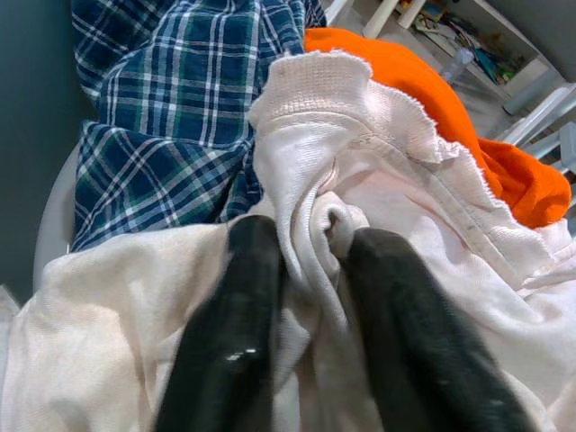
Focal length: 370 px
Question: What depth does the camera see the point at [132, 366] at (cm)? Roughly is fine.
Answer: about 10 centimeters

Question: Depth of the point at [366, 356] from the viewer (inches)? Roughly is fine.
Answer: about 3 inches

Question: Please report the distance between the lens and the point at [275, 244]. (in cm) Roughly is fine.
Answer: about 8 centimeters

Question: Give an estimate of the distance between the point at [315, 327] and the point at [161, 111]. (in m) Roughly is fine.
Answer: about 0.10 meters

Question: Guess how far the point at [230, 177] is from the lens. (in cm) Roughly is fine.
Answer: about 13 centimeters

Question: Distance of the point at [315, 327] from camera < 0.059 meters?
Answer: no

